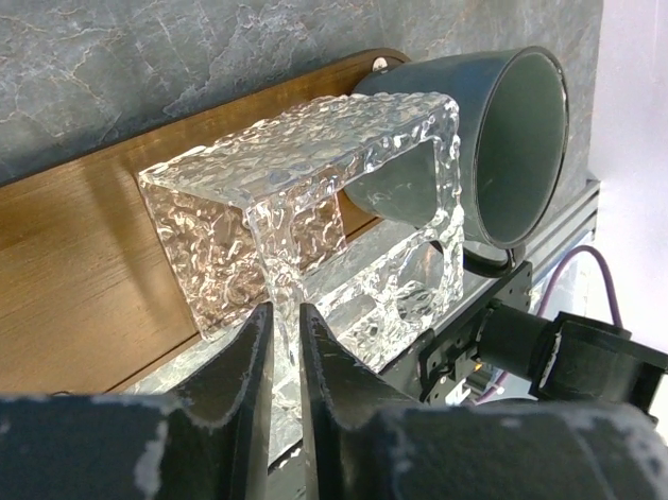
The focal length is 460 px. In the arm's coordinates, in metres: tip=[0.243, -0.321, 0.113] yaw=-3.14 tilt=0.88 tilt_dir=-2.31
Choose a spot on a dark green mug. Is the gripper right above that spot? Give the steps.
Dark green mug: pixel (527, 137)
Going straight down, the gripper lands at: (203, 274)
Error right in the image ≈ 0.166 m
Error up in the image ≈ 0.053 m
Image right, in the arm's axes = (cos(yaw), sin(yaw)) = (cos(-3.14), sin(-3.14)) = (-1.000, -0.002)
Image up, in the arm's axes = (-sin(yaw), cos(yaw)) = (0.002, -1.000)
Move = error right × image right + error up × image up = 0.166 × (-1.000, -0.002) + 0.053 × (0.002, -1.000) = (-0.166, -0.053) m
Goal = tip + move = (0.243, -0.321) + (-0.166, -0.053) = (0.077, -0.374) m
Length of the move = √((-0.166)² + (-0.053)²) = 0.174 m
Lined up (within 0.02 m)? 0.174 ≥ 0.02, so no
